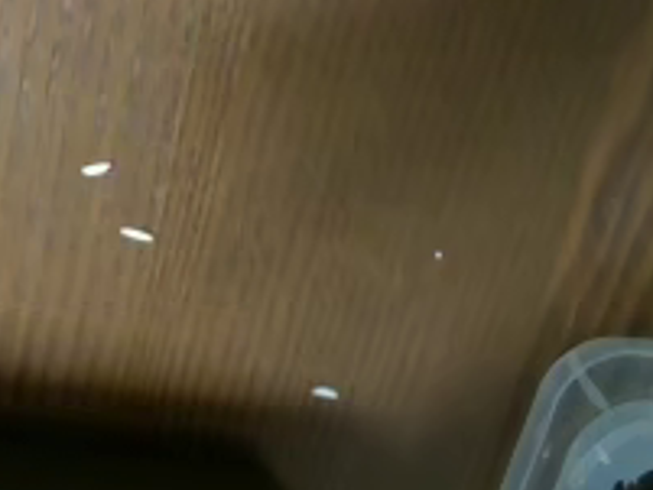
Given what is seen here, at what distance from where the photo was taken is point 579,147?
268 mm

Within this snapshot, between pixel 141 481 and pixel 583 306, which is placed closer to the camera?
pixel 141 481

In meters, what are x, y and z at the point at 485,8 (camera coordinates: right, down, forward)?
(0.035, -0.054, 0.247)

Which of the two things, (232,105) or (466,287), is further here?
(466,287)

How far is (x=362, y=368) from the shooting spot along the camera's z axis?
10.84 inches

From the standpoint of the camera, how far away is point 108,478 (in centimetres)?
24.4

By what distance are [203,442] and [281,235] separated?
58 mm

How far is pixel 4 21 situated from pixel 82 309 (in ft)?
0.23

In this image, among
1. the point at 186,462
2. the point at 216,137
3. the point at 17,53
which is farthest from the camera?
the point at 186,462

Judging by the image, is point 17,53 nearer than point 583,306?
Yes

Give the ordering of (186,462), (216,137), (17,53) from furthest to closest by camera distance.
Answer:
1. (186,462)
2. (216,137)
3. (17,53)

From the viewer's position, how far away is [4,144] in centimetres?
22.6

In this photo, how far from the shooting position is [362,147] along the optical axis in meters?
0.25

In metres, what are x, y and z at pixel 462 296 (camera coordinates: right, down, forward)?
(0.033, 0.013, 0.275)

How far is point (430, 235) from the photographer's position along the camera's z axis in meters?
0.27

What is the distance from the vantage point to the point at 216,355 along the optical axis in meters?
0.26

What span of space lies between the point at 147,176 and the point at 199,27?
0.04 meters

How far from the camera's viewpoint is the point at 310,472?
28.3 cm

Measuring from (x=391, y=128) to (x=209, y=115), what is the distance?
0.04m

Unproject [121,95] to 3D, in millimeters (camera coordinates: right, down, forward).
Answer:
(-46, -33, 229)

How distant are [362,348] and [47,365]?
7.9 centimetres

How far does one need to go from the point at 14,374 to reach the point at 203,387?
0.153 feet

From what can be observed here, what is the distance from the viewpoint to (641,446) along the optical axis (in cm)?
29.7
